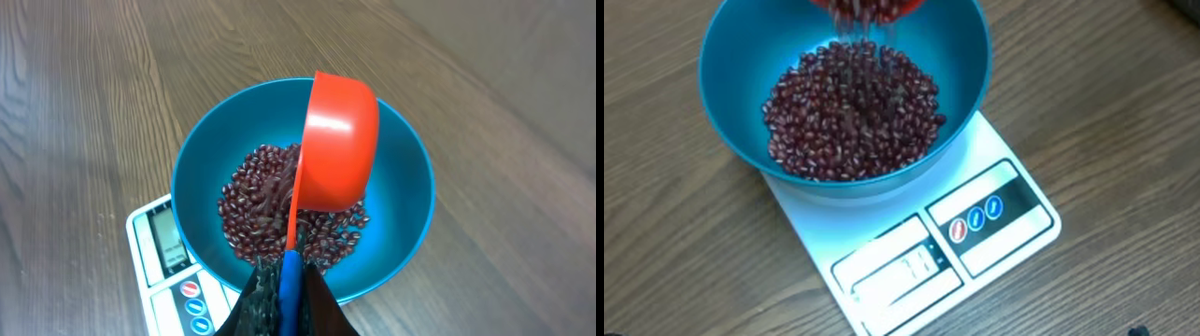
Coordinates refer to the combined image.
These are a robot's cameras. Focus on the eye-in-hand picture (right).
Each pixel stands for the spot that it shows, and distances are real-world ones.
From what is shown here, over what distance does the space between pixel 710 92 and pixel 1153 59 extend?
0.329 metres

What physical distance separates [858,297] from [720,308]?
0.098 m

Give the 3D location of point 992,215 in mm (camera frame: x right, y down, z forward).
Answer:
(59, 31, 332)

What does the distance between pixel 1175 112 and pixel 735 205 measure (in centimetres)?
33.3

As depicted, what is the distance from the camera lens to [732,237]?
1.144 feet

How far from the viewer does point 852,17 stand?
0.834 ft

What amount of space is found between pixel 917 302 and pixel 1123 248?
14.5 centimetres

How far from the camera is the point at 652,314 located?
0.328m

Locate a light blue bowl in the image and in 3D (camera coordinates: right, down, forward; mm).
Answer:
(732,38), at (-107, -81, 312)

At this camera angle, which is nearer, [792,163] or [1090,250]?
[792,163]

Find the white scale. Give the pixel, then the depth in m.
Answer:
(924, 256), 0.322 m

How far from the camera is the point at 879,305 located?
31.1cm

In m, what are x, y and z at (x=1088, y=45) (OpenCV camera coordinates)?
(0.148, -0.097, 0.408)

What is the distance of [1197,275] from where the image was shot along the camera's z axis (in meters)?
0.332

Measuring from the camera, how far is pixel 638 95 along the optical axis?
0.402 m

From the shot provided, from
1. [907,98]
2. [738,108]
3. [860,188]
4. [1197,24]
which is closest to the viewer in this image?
[860,188]

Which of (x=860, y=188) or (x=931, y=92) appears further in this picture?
(x=931, y=92)

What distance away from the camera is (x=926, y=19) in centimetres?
34.3

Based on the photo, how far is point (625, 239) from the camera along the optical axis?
0.350 m
